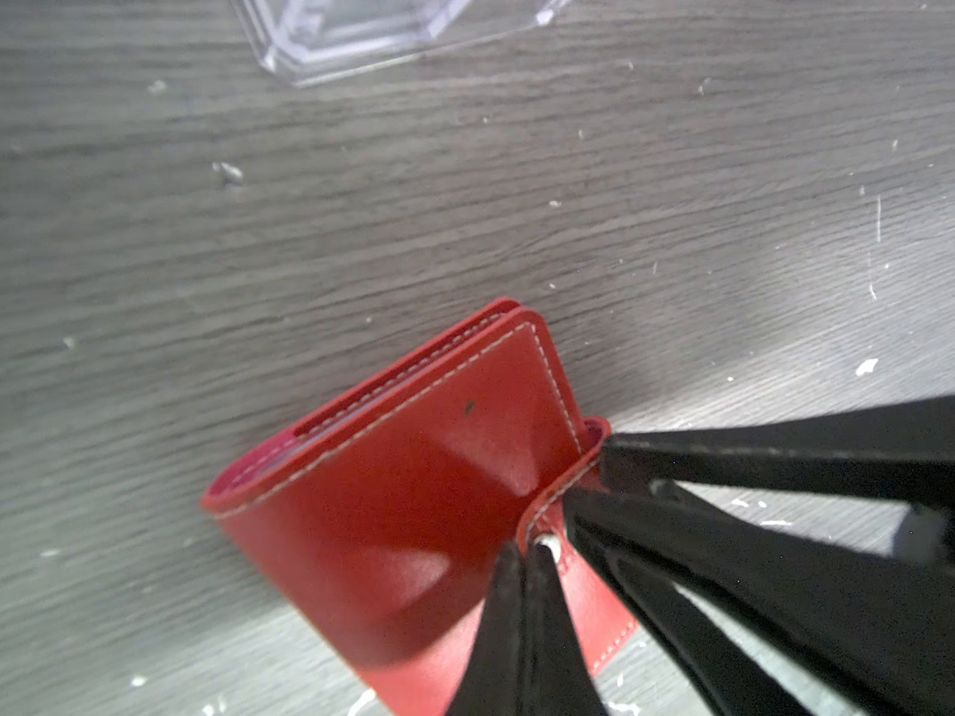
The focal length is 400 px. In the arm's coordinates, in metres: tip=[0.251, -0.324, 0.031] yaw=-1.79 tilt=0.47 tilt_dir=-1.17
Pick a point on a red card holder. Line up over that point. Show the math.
Red card holder: pixel (372, 508)
Where the gripper would land: (484, 524)
Offset right in the image: about -0.029 m
Offset up in the image: about 0.023 m
Image right, in the arm's axes = (cos(yaw), sin(yaw)) = (cos(-1.79), sin(-1.79)) = (-0.217, -0.976)
Image up, in the arm's axes = (-sin(yaw), cos(yaw)) = (0.976, -0.217)
Move = offset right * image right + offset up * image up = -0.029 * (-0.217, -0.976) + 0.023 * (0.976, -0.217) = (0.029, 0.023) m
New position = tip + move = (0.251, -0.324) + (0.029, 0.023) = (0.280, -0.301) m
Length of the move = sqrt(0.029^2 + 0.023^2) = 0.037 m
Lined up to begin with (within 0.02 m)? 0.037 >= 0.02, so no
